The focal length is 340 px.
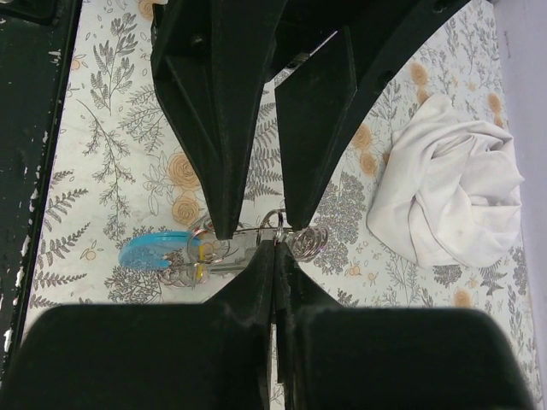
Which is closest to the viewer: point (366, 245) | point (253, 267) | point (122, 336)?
point (122, 336)

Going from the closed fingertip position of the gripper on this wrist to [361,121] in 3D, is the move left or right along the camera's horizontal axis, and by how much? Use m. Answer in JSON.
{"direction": "right", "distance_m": 0.036}

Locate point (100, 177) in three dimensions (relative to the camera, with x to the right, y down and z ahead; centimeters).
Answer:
(-15.6, -2.8, 29.4)

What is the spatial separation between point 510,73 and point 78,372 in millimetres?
837

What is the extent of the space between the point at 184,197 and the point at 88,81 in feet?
0.45

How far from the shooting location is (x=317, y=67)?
14.3 centimetres

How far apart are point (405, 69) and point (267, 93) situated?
25.5 cm

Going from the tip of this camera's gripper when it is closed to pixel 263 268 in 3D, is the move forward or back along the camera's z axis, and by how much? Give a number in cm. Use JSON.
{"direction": "back", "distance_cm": 4.1}

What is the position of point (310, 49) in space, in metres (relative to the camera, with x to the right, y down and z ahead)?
(0.015, -0.070, 0.145)

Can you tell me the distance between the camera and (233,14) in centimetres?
8.9

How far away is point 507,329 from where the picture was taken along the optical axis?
1.694 ft

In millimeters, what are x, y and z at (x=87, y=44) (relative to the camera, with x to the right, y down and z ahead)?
(-176, -153, 307)

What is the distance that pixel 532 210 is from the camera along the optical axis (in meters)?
0.59

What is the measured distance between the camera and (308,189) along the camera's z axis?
155mm

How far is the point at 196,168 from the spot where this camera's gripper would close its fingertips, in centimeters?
5.2

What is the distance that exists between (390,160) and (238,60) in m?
0.37

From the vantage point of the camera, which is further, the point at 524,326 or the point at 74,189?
the point at 524,326

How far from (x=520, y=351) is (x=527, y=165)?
326 mm

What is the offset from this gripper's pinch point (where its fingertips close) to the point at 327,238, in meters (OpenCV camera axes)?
(0.060, 0.016, 0.241)

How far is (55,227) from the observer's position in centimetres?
27.2

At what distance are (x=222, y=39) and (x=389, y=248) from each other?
38.6 cm

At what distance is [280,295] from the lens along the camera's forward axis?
0.290 feet

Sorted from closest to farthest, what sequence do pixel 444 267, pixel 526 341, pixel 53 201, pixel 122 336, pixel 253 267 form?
pixel 122 336 → pixel 253 267 → pixel 53 201 → pixel 444 267 → pixel 526 341

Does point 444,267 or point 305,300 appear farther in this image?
point 444,267

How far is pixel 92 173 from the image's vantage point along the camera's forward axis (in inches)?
11.47

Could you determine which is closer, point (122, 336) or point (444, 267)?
point (122, 336)

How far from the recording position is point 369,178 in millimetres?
438
